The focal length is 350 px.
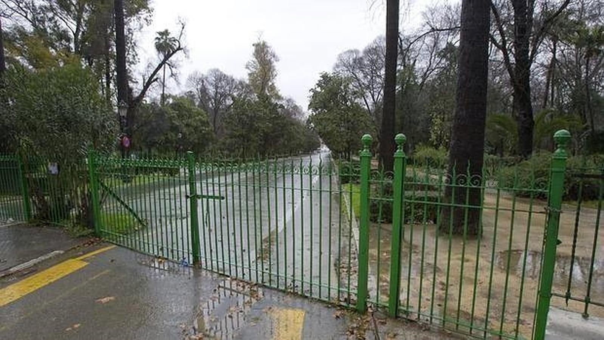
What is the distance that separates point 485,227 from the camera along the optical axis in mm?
8086

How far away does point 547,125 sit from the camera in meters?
18.1

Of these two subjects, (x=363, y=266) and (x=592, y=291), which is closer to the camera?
(x=363, y=266)

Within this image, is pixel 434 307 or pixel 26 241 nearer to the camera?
pixel 434 307

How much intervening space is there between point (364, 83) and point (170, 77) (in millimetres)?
22421

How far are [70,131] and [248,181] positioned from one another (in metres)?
3.98

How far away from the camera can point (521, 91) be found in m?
14.8

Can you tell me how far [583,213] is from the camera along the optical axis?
9.94 metres

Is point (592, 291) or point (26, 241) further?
point (26, 241)

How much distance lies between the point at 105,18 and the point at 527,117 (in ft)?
75.3

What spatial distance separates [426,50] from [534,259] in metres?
30.1

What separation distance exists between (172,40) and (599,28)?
24.5 metres

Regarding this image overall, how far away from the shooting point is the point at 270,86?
41.2 meters

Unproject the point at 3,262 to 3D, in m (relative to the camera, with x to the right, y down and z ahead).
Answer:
(-4.59, 1.42, 5.38)

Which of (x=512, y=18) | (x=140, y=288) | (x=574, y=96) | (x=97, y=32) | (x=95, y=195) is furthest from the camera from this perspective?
(x=574, y=96)

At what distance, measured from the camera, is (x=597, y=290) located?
4641mm

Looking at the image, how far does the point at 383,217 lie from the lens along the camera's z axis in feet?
28.1

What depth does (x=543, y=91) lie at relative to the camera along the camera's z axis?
31859mm

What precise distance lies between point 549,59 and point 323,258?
1058 inches

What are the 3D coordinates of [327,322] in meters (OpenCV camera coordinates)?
(0.26, 1.60, 3.67)

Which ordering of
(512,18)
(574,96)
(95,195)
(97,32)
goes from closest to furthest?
(95,195) < (512,18) < (97,32) < (574,96)

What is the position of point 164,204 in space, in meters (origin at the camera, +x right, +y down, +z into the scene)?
(-2.28, 0.58, 5.84)

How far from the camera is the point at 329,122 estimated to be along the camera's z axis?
2766 cm
